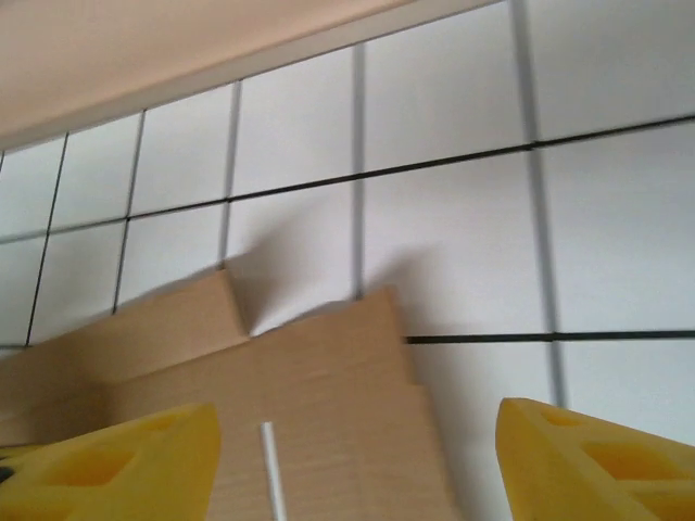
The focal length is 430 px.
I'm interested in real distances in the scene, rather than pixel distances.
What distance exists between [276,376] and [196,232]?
123 mm

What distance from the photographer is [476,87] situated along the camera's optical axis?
245 millimetres

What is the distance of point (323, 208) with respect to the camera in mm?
268

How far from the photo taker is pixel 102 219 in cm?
35.3

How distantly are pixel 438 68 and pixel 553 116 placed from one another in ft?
0.247

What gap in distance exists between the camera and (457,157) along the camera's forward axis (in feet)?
0.789

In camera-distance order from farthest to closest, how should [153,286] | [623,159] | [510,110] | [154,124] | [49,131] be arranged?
[49,131] → [154,124] → [153,286] → [510,110] → [623,159]

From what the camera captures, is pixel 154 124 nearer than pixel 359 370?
No

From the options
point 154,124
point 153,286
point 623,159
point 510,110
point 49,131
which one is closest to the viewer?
point 623,159

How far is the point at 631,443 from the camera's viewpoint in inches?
2.74

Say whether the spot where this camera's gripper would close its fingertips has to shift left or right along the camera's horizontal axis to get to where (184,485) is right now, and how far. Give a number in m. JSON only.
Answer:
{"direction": "left", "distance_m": 0.031}

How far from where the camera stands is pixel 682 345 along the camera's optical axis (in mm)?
180

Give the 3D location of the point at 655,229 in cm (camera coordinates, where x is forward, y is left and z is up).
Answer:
(19.4, -14.1, 1.6)

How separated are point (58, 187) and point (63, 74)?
0.326ft

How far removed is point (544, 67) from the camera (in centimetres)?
23.2

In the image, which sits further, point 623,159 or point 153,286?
point 153,286

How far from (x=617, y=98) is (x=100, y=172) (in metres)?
0.383

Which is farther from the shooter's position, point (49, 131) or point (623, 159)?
point (49, 131)

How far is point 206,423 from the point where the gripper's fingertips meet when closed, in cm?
3.1

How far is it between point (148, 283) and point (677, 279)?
1.046ft

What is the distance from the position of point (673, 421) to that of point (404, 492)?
122 mm

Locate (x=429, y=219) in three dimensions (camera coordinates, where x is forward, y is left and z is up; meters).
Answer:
(0.239, -0.046, 0.025)

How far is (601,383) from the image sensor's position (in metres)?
0.189

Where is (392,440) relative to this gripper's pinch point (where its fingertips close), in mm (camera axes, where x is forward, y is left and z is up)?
(126, -21, -55)

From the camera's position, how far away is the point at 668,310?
0.185 meters

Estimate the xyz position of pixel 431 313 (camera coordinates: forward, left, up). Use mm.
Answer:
(226, -45, -25)

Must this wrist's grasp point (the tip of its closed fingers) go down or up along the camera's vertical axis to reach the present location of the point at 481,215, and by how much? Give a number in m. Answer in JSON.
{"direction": "up", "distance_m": 0.061}
